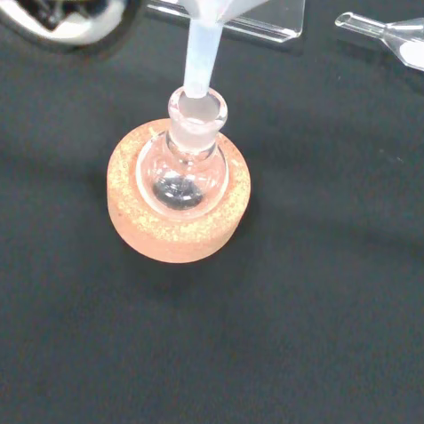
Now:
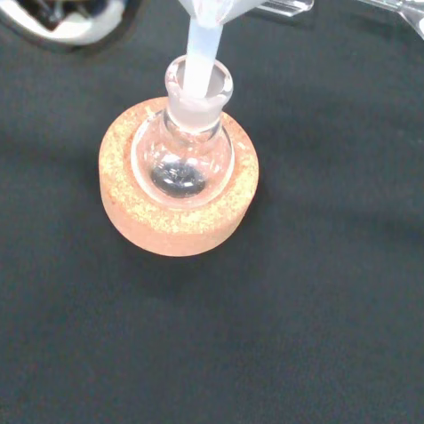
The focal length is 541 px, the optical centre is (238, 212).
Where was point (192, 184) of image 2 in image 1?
[190, 197]
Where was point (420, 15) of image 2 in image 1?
[400, 41]
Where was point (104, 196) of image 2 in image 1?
[111, 209]
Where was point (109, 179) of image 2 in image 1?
[116, 193]
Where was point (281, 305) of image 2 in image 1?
[270, 308]
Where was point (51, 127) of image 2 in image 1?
[61, 145]
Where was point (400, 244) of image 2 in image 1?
[379, 252]
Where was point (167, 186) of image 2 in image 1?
[168, 199]
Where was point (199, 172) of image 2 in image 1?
[197, 186]
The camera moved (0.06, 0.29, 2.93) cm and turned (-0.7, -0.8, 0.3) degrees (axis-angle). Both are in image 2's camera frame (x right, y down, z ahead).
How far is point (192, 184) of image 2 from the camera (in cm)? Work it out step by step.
In image 1: (190, 197)
Lens distortion: small
Without the rotation = (190, 197) rotated by (0.7, 0.8, -0.3) degrees = (197, 191)
Disparity in y = 191 − 184 = 7 px, too small to triangulate
Depth by eye ≈ 25.8 cm
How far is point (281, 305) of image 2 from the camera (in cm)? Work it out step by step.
In image 1: (270, 308)
Lens distortion: small
Without the rotation = (270, 308) rotated by (0.7, 0.8, -0.3) degrees = (278, 301)
Disparity in y = 301 − 305 = -4 px, too small to triangulate
Depth by eye ≈ 27.9 cm
